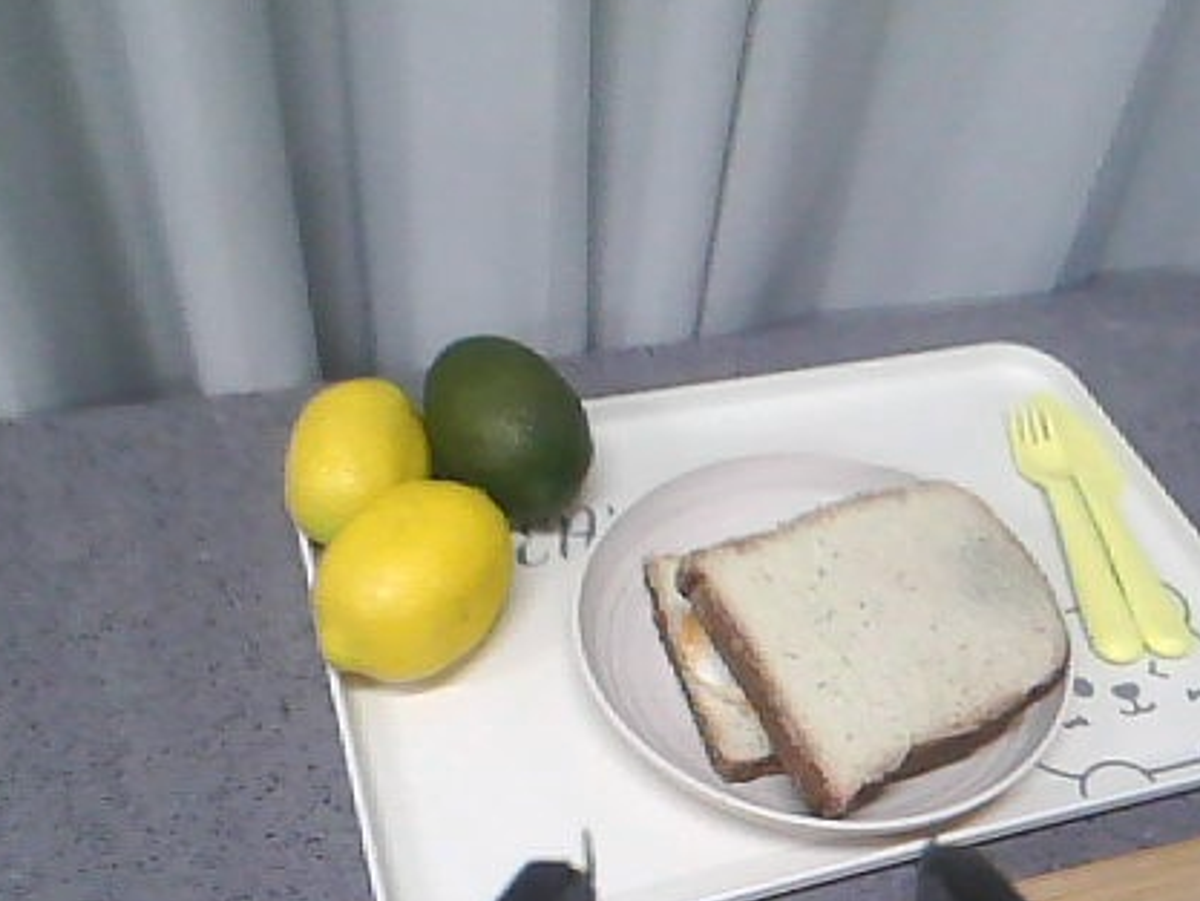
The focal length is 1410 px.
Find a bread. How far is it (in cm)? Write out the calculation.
Location: (890, 628)
Edge pixels: (821, 511), (959, 754)
Size in pixels = √((959 − 821)² + (754 − 511)²) = 279 px
True size ≈ 10.4 cm
Distance from the camera = focal length × true size / size in pixels = 1410 × 10.4 / 279 = 52.6 cm
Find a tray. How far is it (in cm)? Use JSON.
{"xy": [493, 767], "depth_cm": 51.5}
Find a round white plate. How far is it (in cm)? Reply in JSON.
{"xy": [697, 508], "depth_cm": 61.7}
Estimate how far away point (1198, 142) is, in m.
0.804
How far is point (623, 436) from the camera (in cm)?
64.4
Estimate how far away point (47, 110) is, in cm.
56.1
